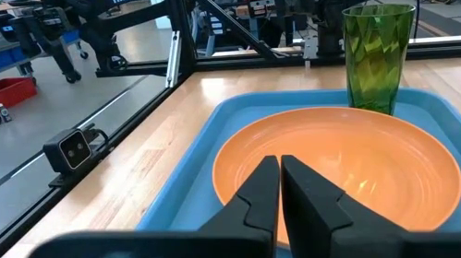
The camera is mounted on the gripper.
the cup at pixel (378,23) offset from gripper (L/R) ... 146 millimeters to the right
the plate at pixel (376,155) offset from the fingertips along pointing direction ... 226 millimeters
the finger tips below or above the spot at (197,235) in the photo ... above
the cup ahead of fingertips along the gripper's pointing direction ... 295 millimeters
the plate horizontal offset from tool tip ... 138 millimeters to the right
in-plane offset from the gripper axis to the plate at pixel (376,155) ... 138 millimeters to the right, 104 millimeters down
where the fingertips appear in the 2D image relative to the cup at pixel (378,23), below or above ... below
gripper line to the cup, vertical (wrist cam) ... 44 millimeters up
